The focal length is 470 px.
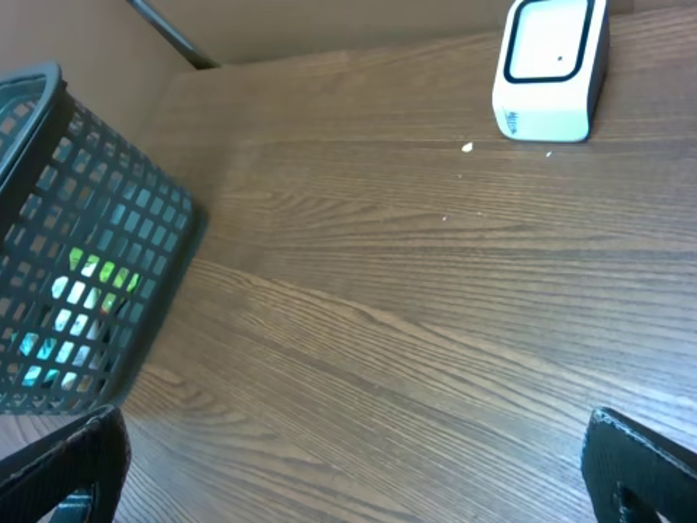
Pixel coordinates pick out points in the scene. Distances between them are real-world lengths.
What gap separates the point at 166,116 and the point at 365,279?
0.675 m

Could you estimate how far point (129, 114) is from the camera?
100.3 cm

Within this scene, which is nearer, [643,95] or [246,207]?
[643,95]

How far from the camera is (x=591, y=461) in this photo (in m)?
0.092

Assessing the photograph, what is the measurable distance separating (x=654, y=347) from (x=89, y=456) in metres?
0.396

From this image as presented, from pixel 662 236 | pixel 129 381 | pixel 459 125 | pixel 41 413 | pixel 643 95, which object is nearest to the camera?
pixel 662 236

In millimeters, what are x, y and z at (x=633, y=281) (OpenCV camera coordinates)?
(237, 16, 386)

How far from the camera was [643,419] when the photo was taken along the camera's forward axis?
346 mm

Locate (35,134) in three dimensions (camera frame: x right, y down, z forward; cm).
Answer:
(-33.3, -13.6, 50.0)

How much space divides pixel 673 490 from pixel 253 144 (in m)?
0.757

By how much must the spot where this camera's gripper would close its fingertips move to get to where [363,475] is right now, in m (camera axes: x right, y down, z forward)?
(0.014, 0.168, 0.350)

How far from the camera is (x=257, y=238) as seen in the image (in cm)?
66.1

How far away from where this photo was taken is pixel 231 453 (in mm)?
538

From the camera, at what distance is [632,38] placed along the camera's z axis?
474 millimetres

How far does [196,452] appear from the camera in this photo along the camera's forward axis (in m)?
0.567

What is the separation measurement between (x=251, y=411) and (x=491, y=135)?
1.362ft

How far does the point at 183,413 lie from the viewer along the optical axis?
0.605 m

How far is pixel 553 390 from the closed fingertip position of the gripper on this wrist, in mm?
344

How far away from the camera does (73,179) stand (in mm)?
555

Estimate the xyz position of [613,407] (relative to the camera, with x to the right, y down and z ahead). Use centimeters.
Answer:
(20.5, 11.3, 35.9)

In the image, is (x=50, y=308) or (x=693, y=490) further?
(x=50, y=308)

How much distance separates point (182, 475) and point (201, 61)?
34.19 inches

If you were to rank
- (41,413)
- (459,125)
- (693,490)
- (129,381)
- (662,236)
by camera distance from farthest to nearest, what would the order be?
1. (129,381)
2. (41,413)
3. (459,125)
4. (662,236)
5. (693,490)

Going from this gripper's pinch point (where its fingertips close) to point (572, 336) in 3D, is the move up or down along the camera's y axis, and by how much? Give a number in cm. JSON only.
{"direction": "down", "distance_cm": 2.9}

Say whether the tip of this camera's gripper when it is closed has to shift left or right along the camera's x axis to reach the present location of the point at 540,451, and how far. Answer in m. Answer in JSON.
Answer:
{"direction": "right", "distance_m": 0.153}

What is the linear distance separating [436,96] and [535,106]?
170mm

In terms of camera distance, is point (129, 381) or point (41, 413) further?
point (129, 381)
